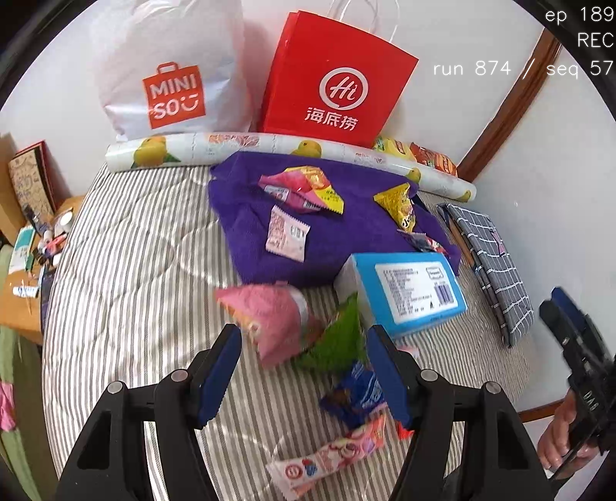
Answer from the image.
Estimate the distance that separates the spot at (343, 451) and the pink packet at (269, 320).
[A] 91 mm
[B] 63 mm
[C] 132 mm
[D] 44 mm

C

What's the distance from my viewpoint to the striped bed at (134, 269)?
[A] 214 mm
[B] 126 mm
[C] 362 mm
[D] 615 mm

A

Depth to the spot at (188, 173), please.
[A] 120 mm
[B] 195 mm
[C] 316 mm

C

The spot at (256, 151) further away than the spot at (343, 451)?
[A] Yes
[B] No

A

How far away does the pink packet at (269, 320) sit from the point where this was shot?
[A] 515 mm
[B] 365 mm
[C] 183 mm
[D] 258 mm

C

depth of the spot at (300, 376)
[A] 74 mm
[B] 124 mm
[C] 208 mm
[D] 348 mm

C

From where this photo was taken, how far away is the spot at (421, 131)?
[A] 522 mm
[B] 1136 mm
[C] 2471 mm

A

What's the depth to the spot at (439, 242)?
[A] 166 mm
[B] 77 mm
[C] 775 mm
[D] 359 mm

D

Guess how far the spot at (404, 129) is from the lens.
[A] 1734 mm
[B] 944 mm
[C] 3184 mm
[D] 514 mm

D

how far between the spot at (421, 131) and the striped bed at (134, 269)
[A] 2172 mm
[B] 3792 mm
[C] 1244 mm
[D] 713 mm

D

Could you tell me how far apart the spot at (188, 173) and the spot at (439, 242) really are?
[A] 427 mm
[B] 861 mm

A

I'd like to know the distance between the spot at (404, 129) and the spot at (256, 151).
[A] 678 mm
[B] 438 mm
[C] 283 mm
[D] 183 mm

B

